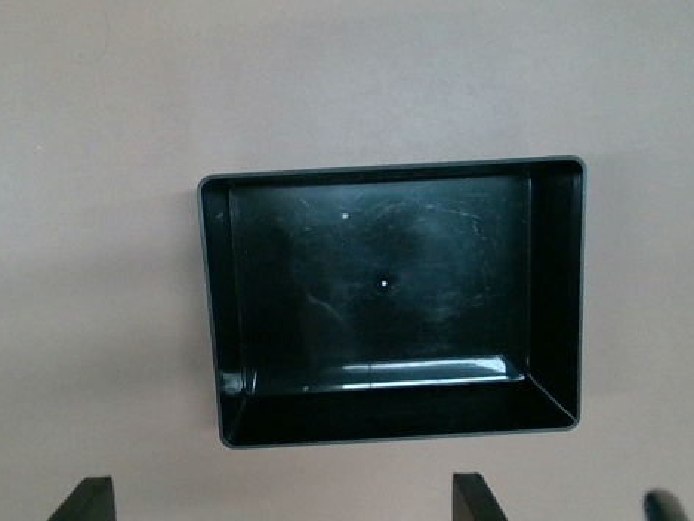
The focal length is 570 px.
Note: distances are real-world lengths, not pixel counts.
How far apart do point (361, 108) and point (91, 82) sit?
0.265 meters

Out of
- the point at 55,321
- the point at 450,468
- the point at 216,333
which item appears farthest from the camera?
the point at 450,468

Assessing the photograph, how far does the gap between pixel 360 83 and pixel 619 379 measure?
414mm

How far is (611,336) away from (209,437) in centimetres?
44.3

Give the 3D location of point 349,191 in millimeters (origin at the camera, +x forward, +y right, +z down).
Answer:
(576, 2, -68)

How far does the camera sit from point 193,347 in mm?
596

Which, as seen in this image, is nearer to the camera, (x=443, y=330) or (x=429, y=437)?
(x=429, y=437)

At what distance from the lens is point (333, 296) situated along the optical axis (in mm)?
593

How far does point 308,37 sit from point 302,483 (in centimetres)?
46.5

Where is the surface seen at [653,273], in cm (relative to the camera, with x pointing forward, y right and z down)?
(60.4, 31.7, 1.3)

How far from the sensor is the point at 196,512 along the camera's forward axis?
623mm

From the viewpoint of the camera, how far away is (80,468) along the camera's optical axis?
60.7 cm

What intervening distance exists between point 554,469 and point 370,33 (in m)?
0.501

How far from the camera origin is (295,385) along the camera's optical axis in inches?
23.88

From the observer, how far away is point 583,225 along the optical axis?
0.495 m

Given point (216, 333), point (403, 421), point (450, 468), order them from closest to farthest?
point (216, 333) → point (403, 421) → point (450, 468)

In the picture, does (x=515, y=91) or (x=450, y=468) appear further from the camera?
(x=450, y=468)

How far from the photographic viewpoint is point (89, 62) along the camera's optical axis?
54.6 cm

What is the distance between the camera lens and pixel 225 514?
0.625 metres

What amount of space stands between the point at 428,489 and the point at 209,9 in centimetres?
54.8

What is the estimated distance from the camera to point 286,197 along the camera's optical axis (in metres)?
0.574

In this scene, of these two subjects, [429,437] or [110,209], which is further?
[110,209]

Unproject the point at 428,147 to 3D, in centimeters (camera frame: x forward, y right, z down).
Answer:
(57.4, 8.0, -11.2)
